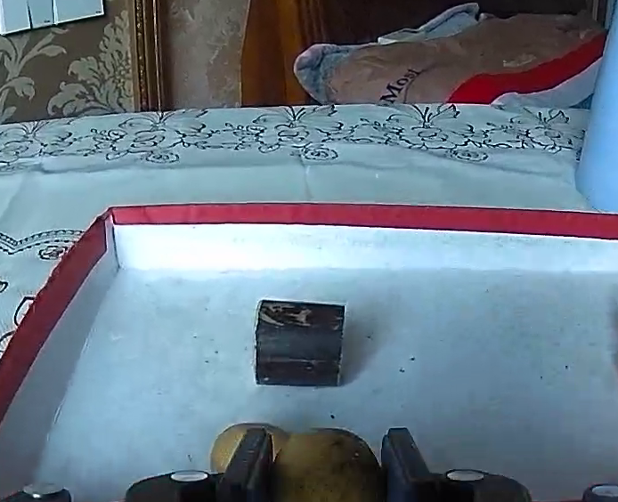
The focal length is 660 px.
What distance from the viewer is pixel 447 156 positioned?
0.52m

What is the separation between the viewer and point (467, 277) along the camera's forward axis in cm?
33.7

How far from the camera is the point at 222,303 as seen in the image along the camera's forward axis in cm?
31.6

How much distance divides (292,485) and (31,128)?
1.736 ft

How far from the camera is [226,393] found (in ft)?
0.85

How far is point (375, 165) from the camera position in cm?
48.7

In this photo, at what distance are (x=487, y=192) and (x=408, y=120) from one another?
173mm

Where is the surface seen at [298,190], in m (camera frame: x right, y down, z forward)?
(-0.007, -0.041, 0.444)

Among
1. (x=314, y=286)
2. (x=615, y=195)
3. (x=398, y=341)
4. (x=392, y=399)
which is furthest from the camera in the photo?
(x=615, y=195)

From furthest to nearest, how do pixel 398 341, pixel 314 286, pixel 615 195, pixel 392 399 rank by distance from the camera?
pixel 615 195 → pixel 314 286 → pixel 398 341 → pixel 392 399

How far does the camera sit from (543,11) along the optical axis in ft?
6.86

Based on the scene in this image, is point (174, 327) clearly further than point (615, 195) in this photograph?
No

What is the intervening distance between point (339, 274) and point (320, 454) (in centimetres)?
20.4

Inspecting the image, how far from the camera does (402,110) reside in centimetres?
62.2

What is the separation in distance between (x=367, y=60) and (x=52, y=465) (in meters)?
1.02

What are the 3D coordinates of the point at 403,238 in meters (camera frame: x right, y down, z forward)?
(0.048, -0.006, 0.340)

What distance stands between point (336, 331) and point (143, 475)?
8.8 centimetres

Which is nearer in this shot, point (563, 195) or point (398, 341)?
point (398, 341)

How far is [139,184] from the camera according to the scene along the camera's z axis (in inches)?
17.51

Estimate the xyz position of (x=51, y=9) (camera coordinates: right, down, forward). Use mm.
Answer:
(-371, -351, 869)

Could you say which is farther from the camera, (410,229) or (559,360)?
(410,229)

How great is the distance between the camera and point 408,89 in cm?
105.8

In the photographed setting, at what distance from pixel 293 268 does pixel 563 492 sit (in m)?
0.18
